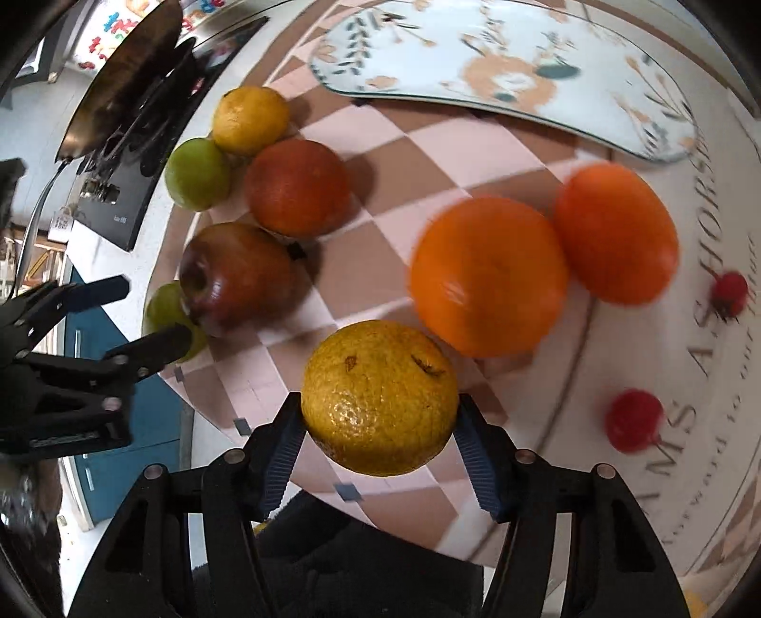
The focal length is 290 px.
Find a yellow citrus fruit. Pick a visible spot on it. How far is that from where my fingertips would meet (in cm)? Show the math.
Where the fingertips would meet: at (380, 404), depth ≈ 12.9 cm
Yellow citrus fruit: at (379, 391), depth ≈ 8.6 cm
Ahead = object depth − fingertip depth = 8.6 − 12.9 = -4.3 cm
Right of the fingertips ≈ -0.1 cm
Down from the fingertips ≈ -1.6 cm
Straight-line distance = √(ahead² + right² + down²) = √((-4.3)² + (-0.1)² + (-1.6)²) = 4.6 cm
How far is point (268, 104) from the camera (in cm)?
14.2
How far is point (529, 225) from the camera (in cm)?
8.6
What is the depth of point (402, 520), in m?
0.135
